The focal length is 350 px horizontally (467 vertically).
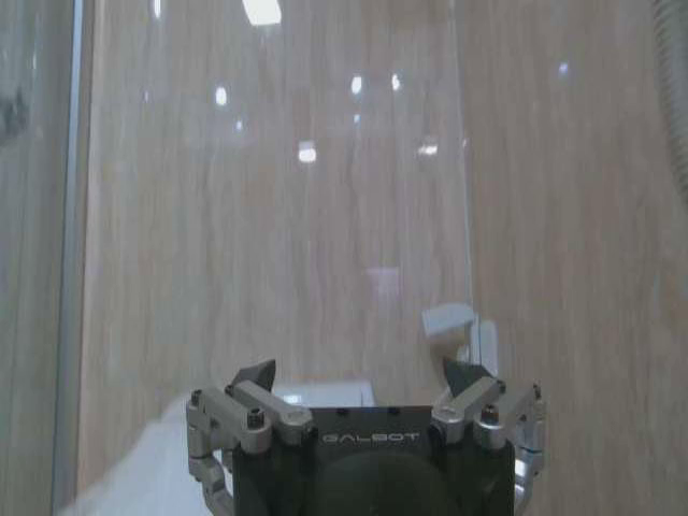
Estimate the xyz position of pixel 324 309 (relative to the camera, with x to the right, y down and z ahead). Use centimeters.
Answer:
(-5.8, 8.7, 88.1)

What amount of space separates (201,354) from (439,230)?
0.648 metres

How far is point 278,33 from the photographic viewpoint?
1008 millimetres

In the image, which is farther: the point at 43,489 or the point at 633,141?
the point at 43,489

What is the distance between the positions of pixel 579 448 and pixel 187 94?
110.3 centimetres

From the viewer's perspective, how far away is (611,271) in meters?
0.441

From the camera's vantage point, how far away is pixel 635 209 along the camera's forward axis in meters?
0.396

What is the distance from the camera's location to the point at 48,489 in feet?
2.806

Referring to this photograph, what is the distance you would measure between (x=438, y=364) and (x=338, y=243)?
333 millimetres

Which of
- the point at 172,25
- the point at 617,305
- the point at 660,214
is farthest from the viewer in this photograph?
the point at 172,25

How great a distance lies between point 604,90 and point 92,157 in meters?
1.195

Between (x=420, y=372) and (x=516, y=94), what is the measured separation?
0.501 meters

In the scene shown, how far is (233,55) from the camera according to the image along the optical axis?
100.9cm

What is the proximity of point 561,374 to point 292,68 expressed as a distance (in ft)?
2.818

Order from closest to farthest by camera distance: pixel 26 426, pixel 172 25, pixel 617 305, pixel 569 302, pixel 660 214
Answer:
1. pixel 660 214
2. pixel 617 305
3. pixel 569 302
4. pixel 26 426
5. pixel 172 25

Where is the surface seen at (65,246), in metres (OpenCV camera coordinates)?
(-0.747, -0.031, 0.920)

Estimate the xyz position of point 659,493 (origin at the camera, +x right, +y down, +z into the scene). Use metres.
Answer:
(0.334, 0.186, 0.372)

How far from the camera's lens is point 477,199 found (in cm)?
87.7

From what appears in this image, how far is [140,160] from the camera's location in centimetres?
98.8

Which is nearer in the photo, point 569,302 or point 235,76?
point 569,302

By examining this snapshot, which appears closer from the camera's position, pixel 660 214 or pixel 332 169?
pixel 660 214

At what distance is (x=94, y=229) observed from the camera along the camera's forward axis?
973mm

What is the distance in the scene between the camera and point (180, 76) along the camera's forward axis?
1012 millimetres
